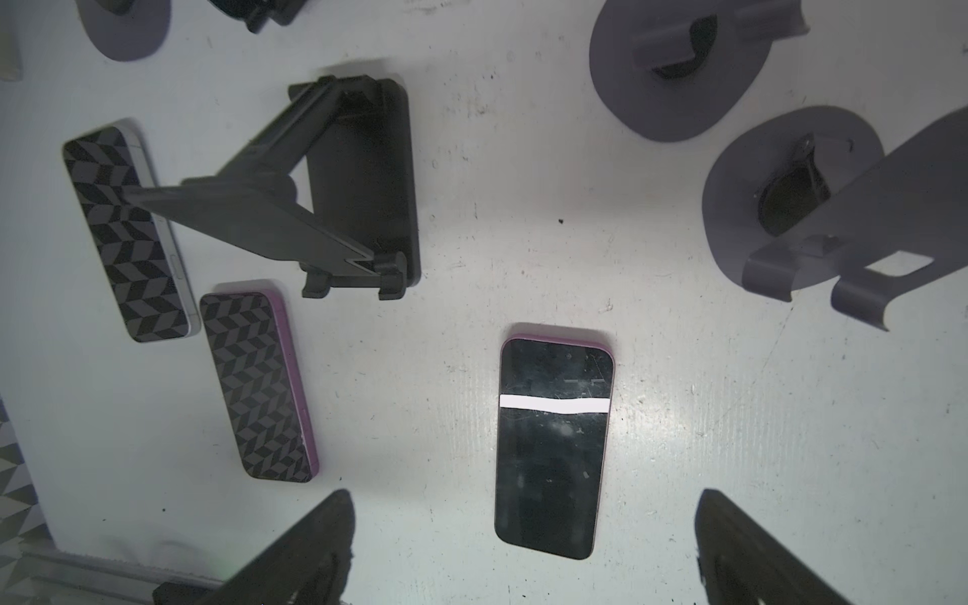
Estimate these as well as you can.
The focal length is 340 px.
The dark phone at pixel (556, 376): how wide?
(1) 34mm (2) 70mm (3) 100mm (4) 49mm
(2)
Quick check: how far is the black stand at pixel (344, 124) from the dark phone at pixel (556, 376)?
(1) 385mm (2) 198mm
(2)
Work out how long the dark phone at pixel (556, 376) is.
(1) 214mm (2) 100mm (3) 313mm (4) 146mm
(4)
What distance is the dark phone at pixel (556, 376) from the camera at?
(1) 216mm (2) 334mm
(1)
